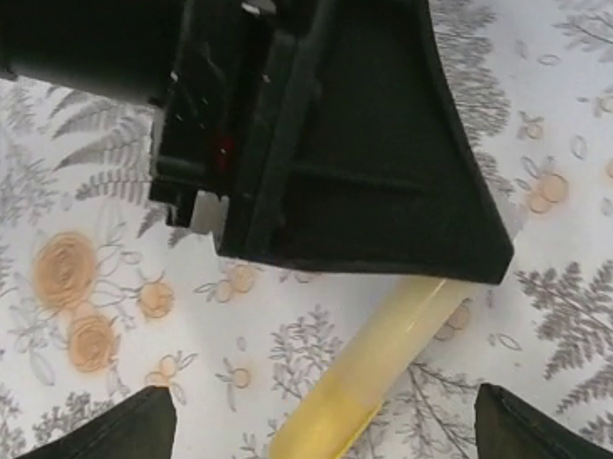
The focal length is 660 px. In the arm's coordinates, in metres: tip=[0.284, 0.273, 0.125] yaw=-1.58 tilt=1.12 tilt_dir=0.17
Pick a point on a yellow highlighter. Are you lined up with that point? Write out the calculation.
Yellow highlighter: pixel (345, 401)
Spot straight below the gripper: (422, 425)
Gap right in the image ≈ -0.015 m
Gap up in the image ≈ 0.005 m
Image right, in the arm's axes = (cos(yaw), sin(yaw)) = (cos(-1.58), sin(-1.58)) = (-0.009, -1.000)
Image up, in the arm's axes = (-sin(yaw), cos(yaw)) = (1.000, -0.009)
Move = gap right * image right + gap up * image up = -0.015 * (-0.009, -1.000) + 0.005 * (1.000, -0.009) = (0.005, 0.015) m
New position = tip + move = (0.284, 0.273) + (0.005, 0.015) = (0.289, 0.288) m
Length of the move = sqrt(0.005^2 + 0.015^2) = 0.016 m
Lined up (within 0.02 m)? 0.016 < 0.02, so yes
